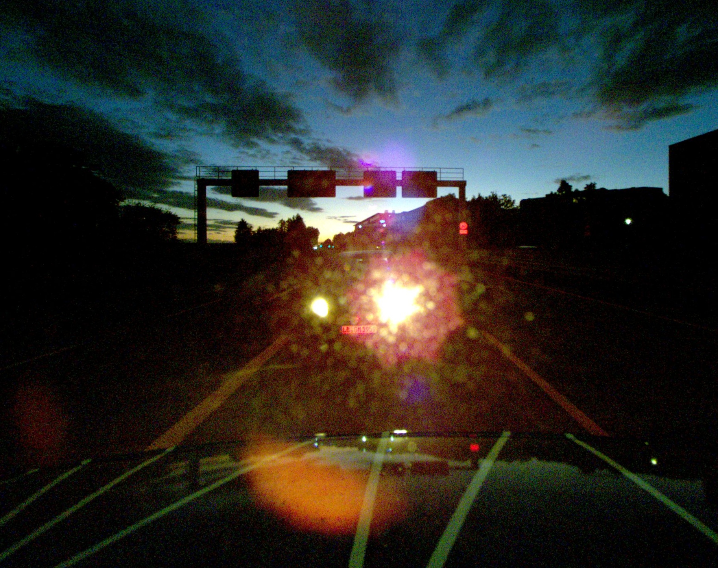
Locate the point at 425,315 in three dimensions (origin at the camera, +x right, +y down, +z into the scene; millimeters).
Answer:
(1593, 754, 8623)

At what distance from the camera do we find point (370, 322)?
499 centimetres

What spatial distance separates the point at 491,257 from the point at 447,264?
8.78 m

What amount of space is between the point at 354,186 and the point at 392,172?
3.46 m

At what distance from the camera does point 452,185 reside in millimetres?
28539

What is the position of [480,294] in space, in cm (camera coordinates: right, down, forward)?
(392, 36, 1142)

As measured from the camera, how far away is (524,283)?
13.8m

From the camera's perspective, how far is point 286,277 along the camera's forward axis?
2228cm

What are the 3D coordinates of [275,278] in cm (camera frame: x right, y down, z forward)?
(-501, -34, 2210)

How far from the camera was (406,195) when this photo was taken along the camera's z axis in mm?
29633

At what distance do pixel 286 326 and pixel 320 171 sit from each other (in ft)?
78.2

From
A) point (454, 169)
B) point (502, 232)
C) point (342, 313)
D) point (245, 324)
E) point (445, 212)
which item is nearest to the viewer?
point (342, 313)

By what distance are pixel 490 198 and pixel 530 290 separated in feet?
175

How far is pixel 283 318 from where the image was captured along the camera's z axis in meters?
9.13

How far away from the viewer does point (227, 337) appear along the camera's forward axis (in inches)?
294

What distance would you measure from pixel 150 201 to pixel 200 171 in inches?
182

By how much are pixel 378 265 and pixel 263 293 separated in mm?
9097

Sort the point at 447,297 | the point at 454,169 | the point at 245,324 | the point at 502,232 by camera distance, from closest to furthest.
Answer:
the point at 245,324 → the point at 447,297 → the point at 454,169 → the point at 502,232

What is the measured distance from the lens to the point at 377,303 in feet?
17.5

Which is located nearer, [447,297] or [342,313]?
[342,313]

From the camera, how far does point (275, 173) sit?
28996 mm

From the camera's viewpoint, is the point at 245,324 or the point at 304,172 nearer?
the point at 245,324

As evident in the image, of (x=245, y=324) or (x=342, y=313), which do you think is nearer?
(x=342, y=313)
